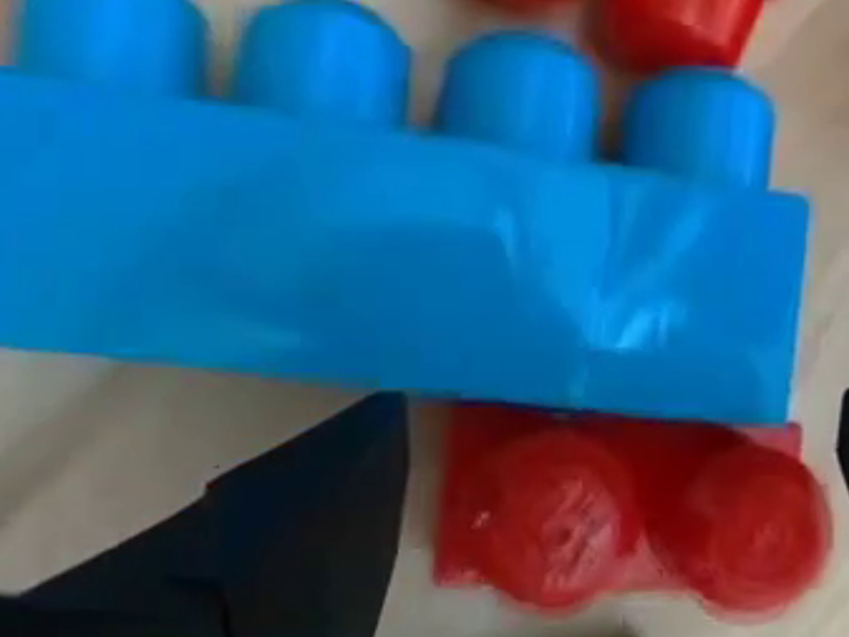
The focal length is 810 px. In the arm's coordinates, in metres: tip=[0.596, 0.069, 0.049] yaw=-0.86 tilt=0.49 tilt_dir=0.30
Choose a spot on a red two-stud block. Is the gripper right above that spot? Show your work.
Red two-stud block: at (633, 509)
Going straight down, the gripper lands at: (600, 410)
Gap right in the image ≈ 0.006 m
Gap up in the image ≈ -0.016 m
Image right, in the arm's axes = (cos(yaw), sin(yaw)) = (cos(-0.86), sin(-0.86)) = (0.652, -0.758)
Image up, in the arm's axes = (-sin(yaw), cos(yaw)) = (0.758, 0.652)
Move = gap right · image right + gap up · image up = 0.006 · (0.652, -0.758) + (-0.016) · (0.758, 0.652) = (-0.008, -0.015) m
Goal = tip + move = (0.596, 0.069) + (-0.008, -0.015) = (0.588, 0.054) m
Distance to move = √((-0.008)² + (-0.015)²) = 0.017 m
Lined up (within 0.02 m)? 0.017 < 0.02, so yes
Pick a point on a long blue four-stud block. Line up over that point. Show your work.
Long blue four-stud block: at (366, 265)
Going straight down, the gripper lands at: (600, 410)
Gap right in the image ≈ -0.035 m
Gap up in the image ≈ 0.021 m
Image right, in the arm's axes = (cos(yaw), sin(yaw)) = (cos(-0.86), sin(-0.86)) = (0.652, -0.758)
Image up, in the arm's axes = (-sin(yaw), cos(yaw)) = (0.758, 0.652)
Move = gap right · image right + gap up · image up = -0.035 · (0.652, -0.758) + 0.021 · (0.758, 0.652) = (-0.007, 0.040) m
Goal = tip + move = (0.596, 0.069) + (-0.007, 0.040) = (0.589, 0.109) m
Distance to move = √((-0.007)² + 0.040²) = 0.041 m
Lined up to begin with (within 0.02 m)? 0.041 ≥ 0.02, so no
